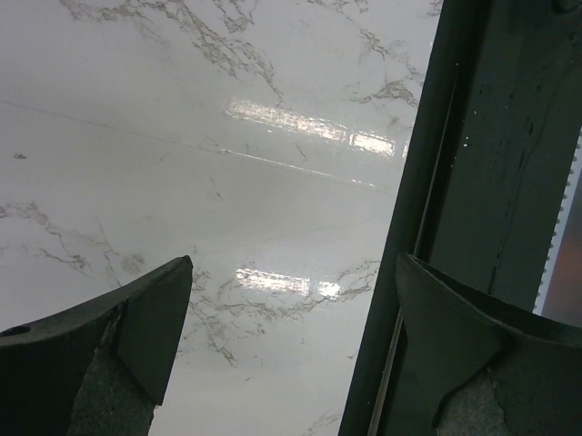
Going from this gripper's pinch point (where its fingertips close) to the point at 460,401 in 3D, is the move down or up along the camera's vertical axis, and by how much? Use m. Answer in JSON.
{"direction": "down", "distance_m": 0.029}

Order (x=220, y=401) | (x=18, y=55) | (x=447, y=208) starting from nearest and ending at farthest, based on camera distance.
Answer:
(x=18, y=55) < (x=220, y=401) < (x=447, y=208)

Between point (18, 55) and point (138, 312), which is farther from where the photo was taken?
point (18, 55)

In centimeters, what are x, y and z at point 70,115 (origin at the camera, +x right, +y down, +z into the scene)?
(-12.8, -5.9, 20.1)

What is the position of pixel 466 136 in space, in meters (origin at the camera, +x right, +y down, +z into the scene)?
(0.131, -0.064, 0.274)

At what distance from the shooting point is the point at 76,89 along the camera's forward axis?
200 millimetres

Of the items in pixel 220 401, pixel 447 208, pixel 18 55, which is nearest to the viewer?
pixel 18 55

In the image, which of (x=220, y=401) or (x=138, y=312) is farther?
(x=220, y=401)

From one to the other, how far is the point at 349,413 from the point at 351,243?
0.451ft

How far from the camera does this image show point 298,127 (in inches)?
9.35

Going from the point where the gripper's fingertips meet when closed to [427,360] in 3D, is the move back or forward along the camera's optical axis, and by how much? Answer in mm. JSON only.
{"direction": "back", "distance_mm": 36}

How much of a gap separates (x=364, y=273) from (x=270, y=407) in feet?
0.39

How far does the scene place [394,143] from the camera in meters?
0.26

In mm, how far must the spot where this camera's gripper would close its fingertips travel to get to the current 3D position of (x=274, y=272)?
99

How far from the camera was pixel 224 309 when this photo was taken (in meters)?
0.24

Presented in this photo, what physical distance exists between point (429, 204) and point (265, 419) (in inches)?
7.96

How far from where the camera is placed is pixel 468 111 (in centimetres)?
27.2

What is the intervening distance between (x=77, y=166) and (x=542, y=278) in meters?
0.36

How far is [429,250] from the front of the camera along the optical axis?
10.92 inches

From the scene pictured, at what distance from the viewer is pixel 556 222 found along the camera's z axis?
0.30 meters

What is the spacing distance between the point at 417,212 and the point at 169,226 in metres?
0.18

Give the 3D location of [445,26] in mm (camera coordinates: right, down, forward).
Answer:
(111, -144, 263)

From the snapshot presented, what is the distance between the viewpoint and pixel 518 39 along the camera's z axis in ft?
0.90

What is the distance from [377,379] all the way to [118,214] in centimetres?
22.9

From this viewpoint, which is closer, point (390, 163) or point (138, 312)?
point (138, 312)

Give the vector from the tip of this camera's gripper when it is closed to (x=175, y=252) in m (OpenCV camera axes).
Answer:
(-0.075, 0.002, 0.077)

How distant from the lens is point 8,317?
0.673 feet
